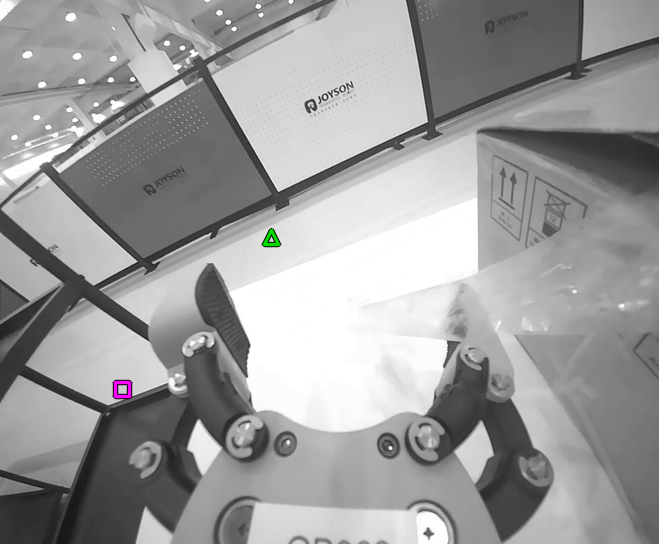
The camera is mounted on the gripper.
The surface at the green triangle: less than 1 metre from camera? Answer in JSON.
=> {"estimate": false}
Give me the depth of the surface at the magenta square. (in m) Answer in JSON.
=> {"estimate_m": 1.29}
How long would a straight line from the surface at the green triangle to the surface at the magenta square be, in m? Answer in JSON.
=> {"estimate_m": 1.31}
